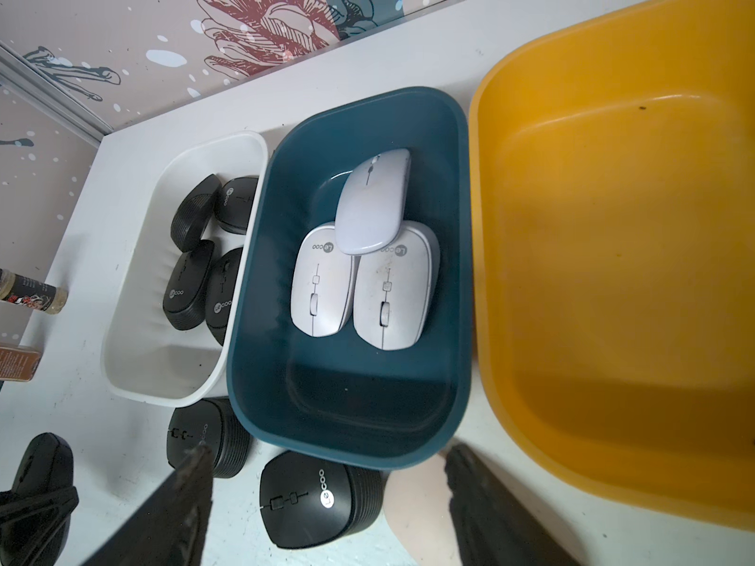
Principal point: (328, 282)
vector from the fingertips to the black mouse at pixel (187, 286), camera axes (x right, y forward, z up), in cm?
-15.1, 23.8, 4.4
